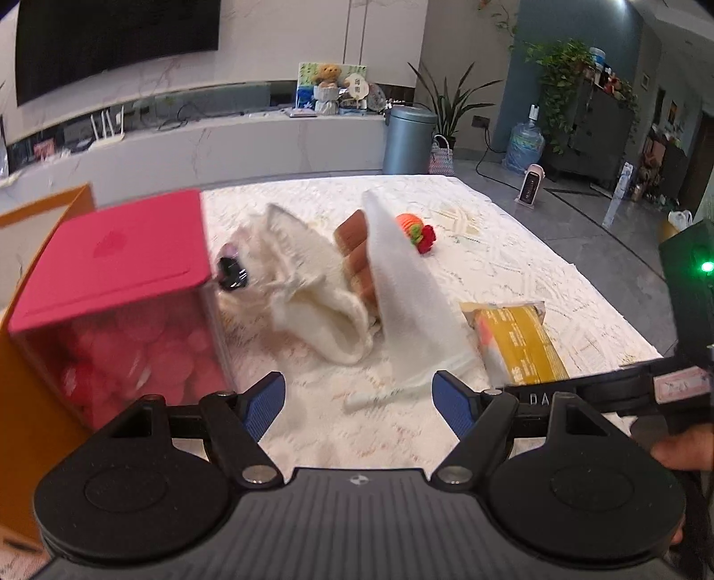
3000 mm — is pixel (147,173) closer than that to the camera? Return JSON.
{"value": true}
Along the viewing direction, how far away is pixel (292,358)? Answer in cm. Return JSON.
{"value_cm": 25}
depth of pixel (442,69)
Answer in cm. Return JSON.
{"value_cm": 172}
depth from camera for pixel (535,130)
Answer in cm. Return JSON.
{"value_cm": 201}
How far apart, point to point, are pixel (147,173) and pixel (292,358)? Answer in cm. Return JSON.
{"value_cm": 158}
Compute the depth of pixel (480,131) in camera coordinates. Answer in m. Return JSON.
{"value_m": 2.14}
